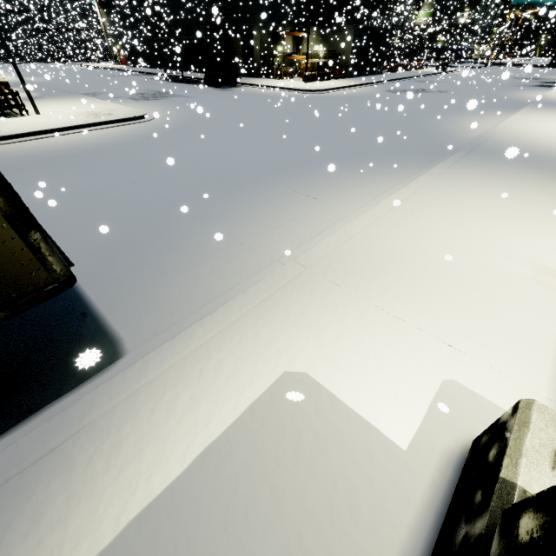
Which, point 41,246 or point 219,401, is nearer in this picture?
point 41,246

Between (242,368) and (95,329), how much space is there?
253 cm

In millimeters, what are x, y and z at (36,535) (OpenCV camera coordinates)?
(-1977, 2112, 2279)

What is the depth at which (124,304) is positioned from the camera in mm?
4676

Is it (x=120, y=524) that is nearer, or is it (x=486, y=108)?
(x=120, y=524)

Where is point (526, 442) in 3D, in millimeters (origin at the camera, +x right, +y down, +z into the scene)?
(1750, 1157, 1954)

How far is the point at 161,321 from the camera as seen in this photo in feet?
14.4

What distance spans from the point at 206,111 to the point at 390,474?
69.0ft

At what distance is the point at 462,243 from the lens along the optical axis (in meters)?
5.68

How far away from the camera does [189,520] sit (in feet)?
7.73

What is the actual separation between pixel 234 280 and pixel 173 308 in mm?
1175

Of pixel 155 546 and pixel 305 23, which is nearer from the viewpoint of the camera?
pixel 155 546

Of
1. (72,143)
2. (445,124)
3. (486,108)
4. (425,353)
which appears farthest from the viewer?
(486,108)

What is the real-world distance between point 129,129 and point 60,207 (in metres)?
9.30

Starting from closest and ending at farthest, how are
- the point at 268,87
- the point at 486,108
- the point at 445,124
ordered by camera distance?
the point at 445,124
the point at 486,108
the point at 268,87

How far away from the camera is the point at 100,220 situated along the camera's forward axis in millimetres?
6941

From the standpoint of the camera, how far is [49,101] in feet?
64.6

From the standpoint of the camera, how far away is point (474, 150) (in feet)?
35.2

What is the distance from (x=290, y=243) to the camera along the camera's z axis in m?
6.13

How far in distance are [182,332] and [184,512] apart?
200cm

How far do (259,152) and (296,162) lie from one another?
191 cm

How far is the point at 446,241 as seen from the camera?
5.75m

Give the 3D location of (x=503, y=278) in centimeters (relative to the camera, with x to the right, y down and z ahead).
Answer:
(392, 1, 483)
